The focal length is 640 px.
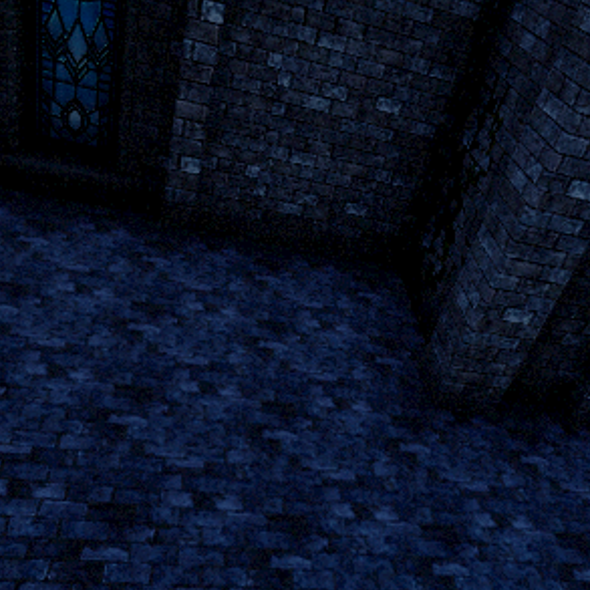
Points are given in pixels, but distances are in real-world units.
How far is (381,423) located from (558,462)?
7.16 feet

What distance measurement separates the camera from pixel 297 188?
9445 mm

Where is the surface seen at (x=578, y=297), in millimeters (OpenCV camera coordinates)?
(3244, 43, 7120)

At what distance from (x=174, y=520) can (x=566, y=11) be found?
6252mm

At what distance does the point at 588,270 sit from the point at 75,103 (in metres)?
6.86

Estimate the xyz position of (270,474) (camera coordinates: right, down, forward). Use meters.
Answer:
(-0.22, 1.75, 6.10)

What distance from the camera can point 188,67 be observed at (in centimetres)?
841

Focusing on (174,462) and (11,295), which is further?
(11,295)

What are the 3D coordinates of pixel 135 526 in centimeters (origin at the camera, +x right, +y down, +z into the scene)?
(-131, 194, 532)

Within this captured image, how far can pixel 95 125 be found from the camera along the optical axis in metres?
9.25

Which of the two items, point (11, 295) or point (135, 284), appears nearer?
point (11, 295)

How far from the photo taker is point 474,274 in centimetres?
704

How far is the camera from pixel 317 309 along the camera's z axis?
8714mm

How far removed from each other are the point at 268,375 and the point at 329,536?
86.2 inches

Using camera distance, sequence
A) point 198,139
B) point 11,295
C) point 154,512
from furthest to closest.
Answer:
point 198,139 → point 11,295 → point 154,512

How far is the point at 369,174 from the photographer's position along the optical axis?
9.40 m

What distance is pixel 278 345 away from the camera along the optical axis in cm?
785

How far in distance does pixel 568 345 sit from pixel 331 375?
2892mm

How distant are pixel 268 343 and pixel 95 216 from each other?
332 centimetres

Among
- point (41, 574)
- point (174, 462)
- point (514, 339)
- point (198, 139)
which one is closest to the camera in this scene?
point (41, 574)

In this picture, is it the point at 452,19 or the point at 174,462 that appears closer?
the point at 174,462

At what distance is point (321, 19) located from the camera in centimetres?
825

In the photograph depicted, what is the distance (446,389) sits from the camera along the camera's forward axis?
737 cm
